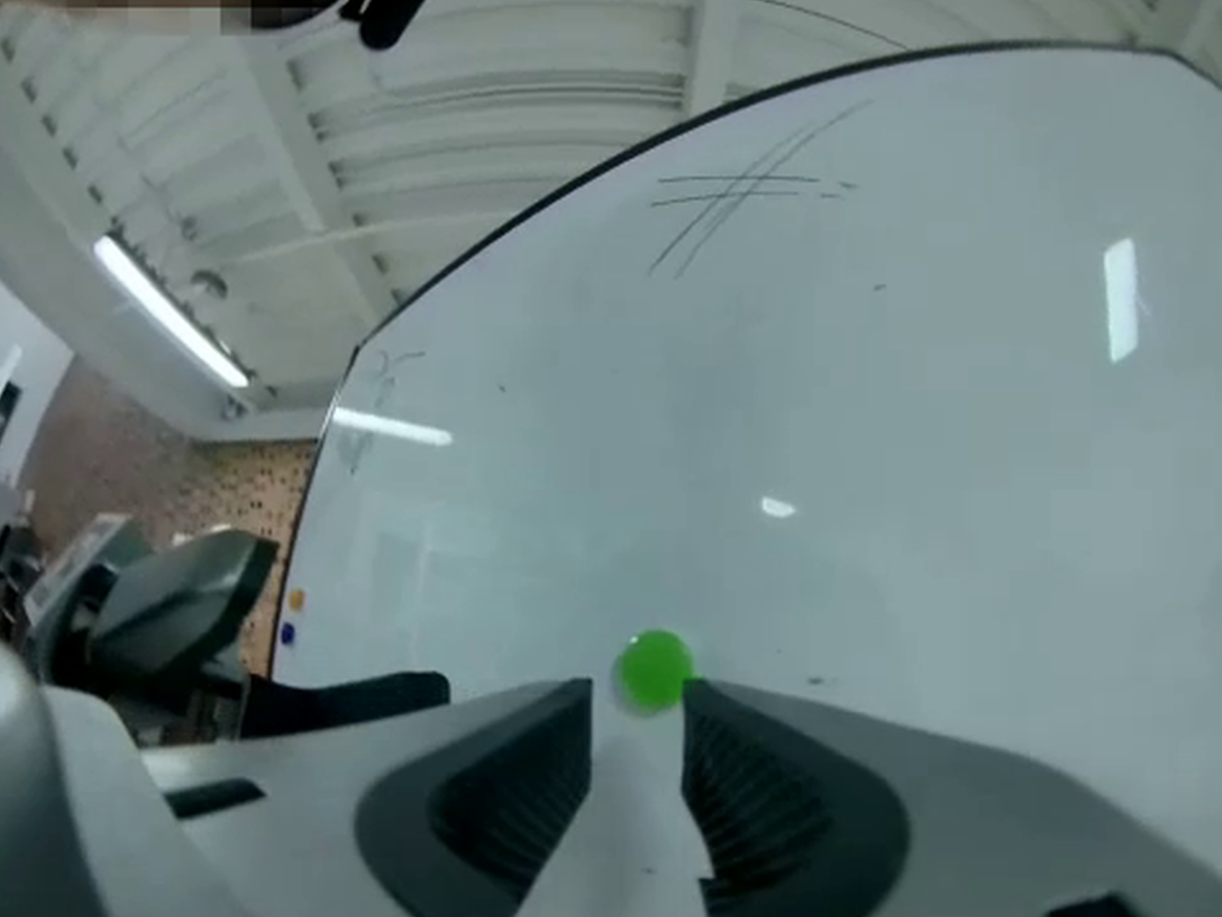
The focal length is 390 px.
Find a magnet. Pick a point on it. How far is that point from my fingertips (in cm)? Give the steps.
Where the fingertips would meet: at (616, 667), depth: about 10.7 cm
Magnet: at (654, 672), depth: about 14.6 cm
Ahead = object depth - fingertip depth = 14.6 - 10.7 = 3.9 cm
Right of the fingertips: about 1.3 cm
Down from the fingertips: about 2.2 cm
Total distance = sqrt(ahead^2 + right^2 + down^2) = sqrt(3.9^2 + 1.3^2 + 2.2^2) = 4.7 cm
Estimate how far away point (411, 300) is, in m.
0.484
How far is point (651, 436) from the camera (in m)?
0.189
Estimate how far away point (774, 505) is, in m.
0.149
